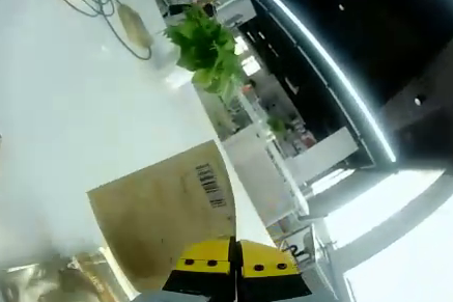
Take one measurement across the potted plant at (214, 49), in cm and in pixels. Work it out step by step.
Physical size ≈ 19.5 cm
Endpoints: (190, 71), (232, 33)
Apparent size = √((232 - 190)² + (71 - 33)²) = 57 px
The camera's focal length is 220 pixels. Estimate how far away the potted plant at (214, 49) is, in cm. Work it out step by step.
Distance = focal length · physical size / apparent size = 220 · 19.5 / 57 = 75.3 cm
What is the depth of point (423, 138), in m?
2.526
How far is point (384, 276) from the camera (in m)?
1.248
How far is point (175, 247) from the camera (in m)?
0.129
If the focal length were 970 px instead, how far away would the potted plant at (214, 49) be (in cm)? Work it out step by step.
Distance = focal length · physical size / apparent size = 970 · 19.5 / 57 = 331.8 cm
